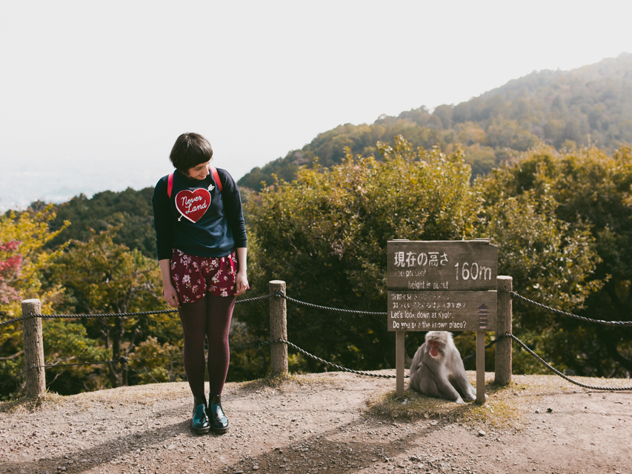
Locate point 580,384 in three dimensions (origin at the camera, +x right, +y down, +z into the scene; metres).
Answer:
(2.41, 1.35, 3.99)

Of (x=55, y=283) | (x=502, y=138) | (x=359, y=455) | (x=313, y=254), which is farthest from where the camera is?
(x=502, y=138)

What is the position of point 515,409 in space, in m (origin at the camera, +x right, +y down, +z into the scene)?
(1.58, 1.37, 3.50)

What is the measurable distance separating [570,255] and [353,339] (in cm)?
627

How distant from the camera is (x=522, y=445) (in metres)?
3.00

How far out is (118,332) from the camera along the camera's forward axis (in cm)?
1706

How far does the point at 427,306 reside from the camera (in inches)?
138

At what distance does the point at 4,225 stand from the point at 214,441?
52.1 feet

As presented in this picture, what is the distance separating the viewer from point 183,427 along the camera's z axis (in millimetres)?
3319

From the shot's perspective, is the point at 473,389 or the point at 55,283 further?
the point at 55,283

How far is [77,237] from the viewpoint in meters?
33.2

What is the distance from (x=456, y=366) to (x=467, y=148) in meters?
65.9

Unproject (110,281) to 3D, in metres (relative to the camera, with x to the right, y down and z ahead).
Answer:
(-7.37, 1.61, 16.29)

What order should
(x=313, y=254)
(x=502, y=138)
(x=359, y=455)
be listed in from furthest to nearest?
1. (x=502, y=138)
2. (x=313, y=254)
3. (x=359, y=455)

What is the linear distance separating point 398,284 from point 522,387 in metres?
1.62

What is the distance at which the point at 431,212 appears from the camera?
10.5 m

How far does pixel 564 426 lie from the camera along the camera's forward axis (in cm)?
324

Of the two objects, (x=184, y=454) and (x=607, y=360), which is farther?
(x=607, y=360)

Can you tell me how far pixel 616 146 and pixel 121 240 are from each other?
3076 inches

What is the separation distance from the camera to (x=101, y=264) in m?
16.4

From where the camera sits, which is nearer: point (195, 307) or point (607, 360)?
point (195, 307)

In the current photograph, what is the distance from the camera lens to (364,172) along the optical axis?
1156 cm

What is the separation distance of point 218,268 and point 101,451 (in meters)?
1.49
